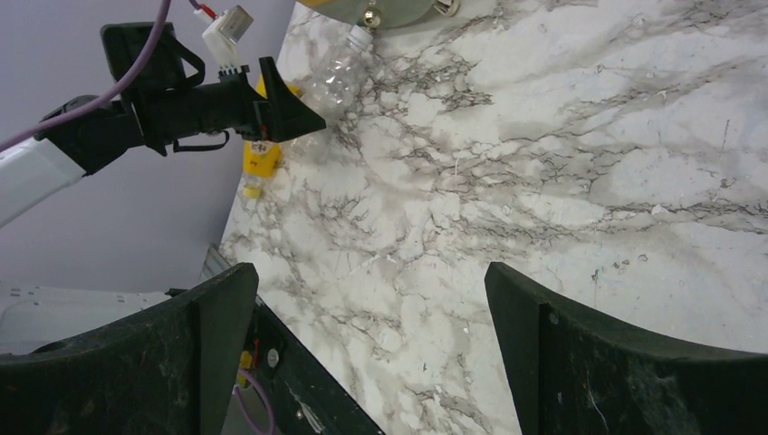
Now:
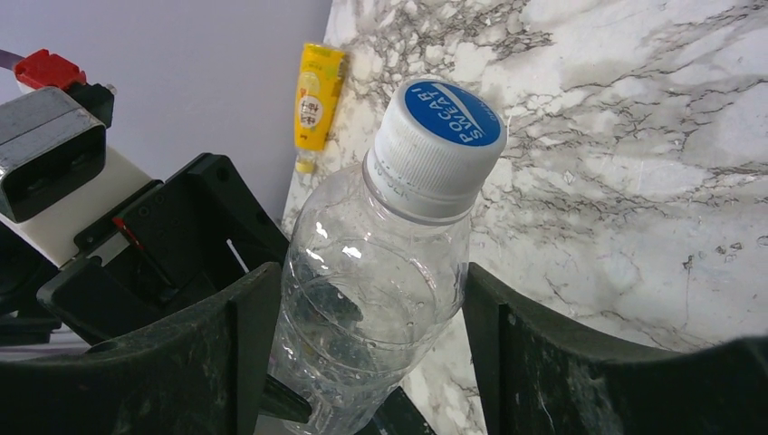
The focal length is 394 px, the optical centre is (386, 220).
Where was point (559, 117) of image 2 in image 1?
[498, 161]
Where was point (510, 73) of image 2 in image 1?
[457, 123]
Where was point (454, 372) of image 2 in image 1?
[407, 380]
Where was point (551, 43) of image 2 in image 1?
[491, 102]
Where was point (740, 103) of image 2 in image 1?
[624, 162]
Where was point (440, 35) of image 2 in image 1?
[394, 84]
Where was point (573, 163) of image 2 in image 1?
[510, 199]
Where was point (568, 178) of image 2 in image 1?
[506, 210]
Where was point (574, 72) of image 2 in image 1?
[510, 128]
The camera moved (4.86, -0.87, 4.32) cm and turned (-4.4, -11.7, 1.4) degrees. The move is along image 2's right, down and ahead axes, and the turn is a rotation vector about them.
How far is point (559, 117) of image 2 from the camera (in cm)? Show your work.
Same point in image 1: (498, 161)
Lens distortion: small
Without the rotation = (498, 161) rotated by (4.4, 11.7, -1.4) degrees = (592, 119)
Shift in x = 592 - 559 = 33 px
Pixels from centre = 592 - 386 = 206 px
Depth = (focal length * move right - pixels from centre * move ahead) / shift = (394 * 4.86 - 206 * 4.32) / 33 = (1914.84 - 889.92) / 33 = 1024.92 / 33 = 31.1 cm
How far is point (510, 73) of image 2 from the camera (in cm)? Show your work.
Same point in image 1: (457, 123)
Lens distortion: small
Without the rotation = (457, 123) rotated by (4.4, 11.7, -1.4) degrees = (544, 80)
Shift in x = 544 - 510 = 34 px
Pixels from centre = 544 - 386 = 158 px
Depth = (focal length * move right - pixels from centre * move ahead) / shift = (394 * 4.86 - 158 * 4.32) / 34 = (1914.84 - 682.56) / 34 = 1232.28 / 34 = 36.2 cm
